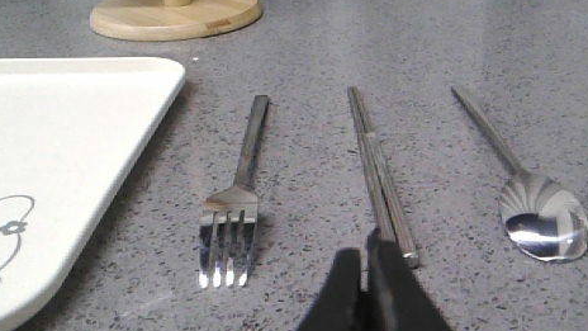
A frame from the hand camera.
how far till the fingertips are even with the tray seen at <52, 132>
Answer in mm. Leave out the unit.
239
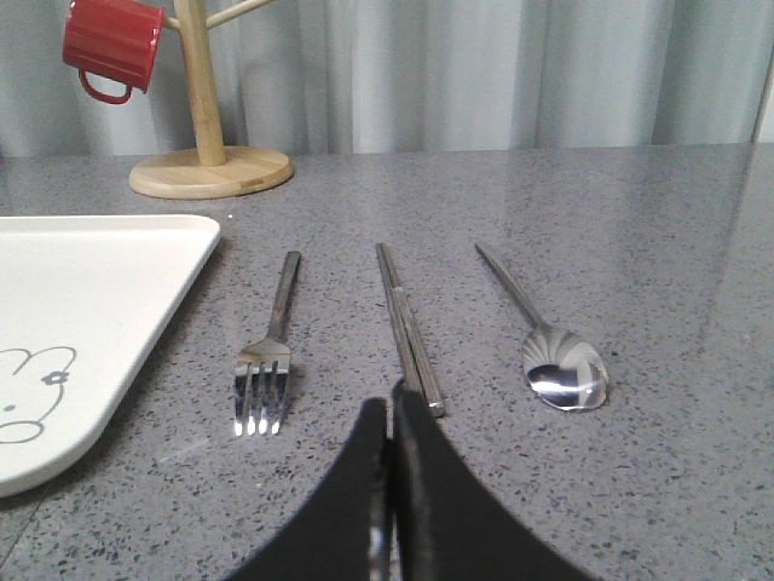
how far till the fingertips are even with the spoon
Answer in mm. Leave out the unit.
136
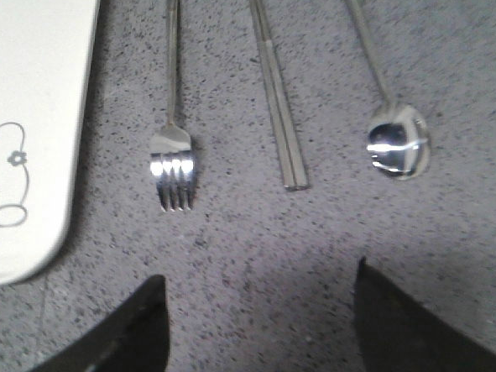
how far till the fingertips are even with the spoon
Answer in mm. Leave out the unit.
151
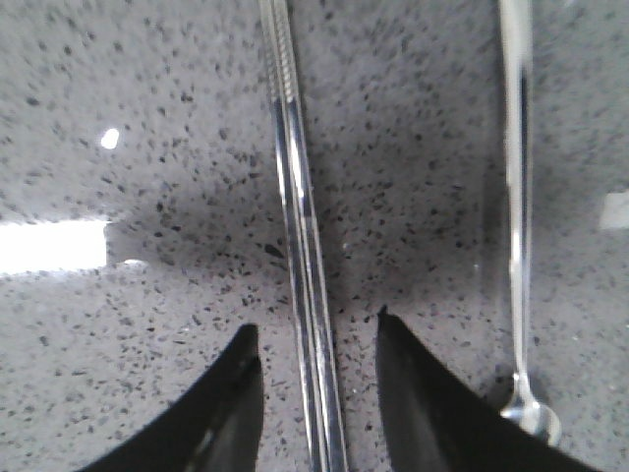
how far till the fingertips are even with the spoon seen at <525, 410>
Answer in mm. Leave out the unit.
47
